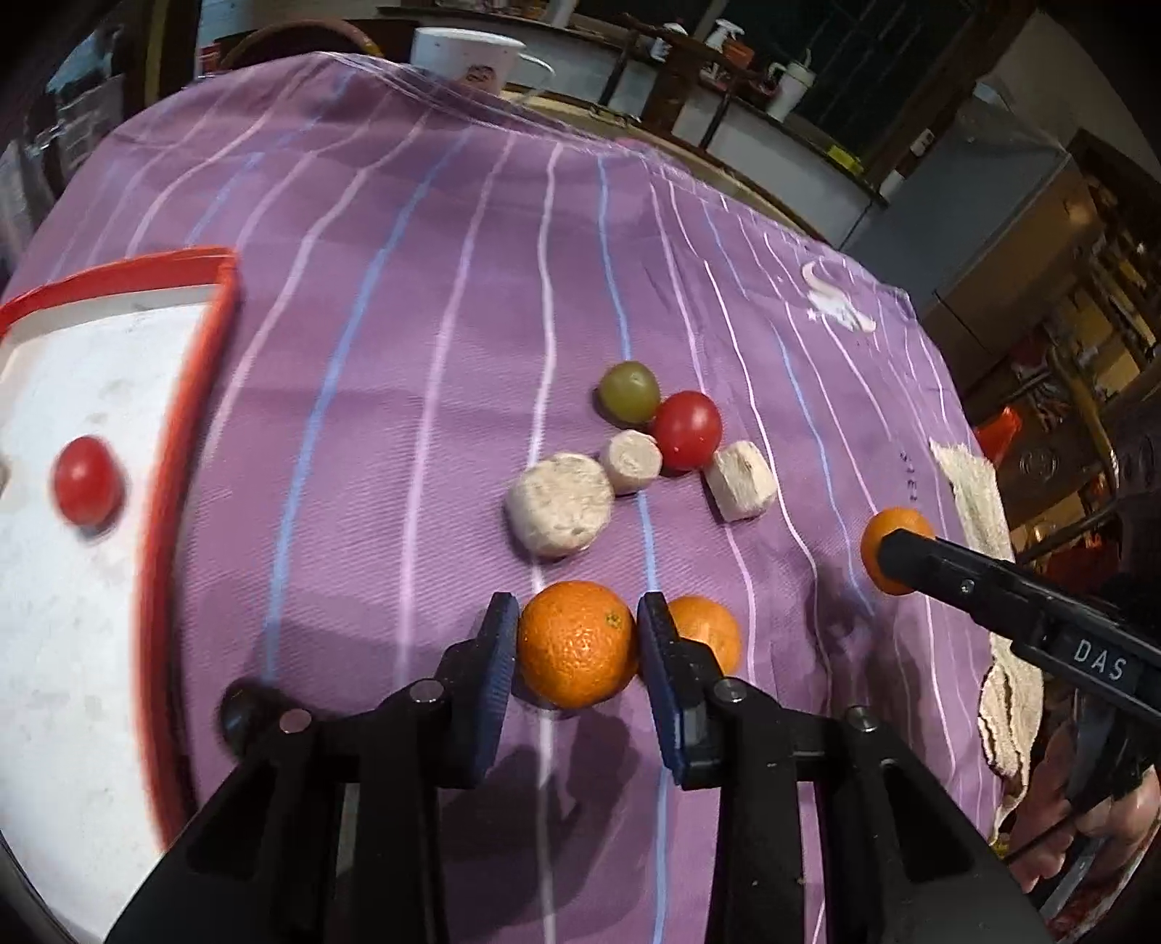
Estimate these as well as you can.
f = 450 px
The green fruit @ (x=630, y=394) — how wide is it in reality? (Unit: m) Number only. 0.027
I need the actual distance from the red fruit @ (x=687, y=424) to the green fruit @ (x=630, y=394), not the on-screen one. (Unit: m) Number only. 0.026
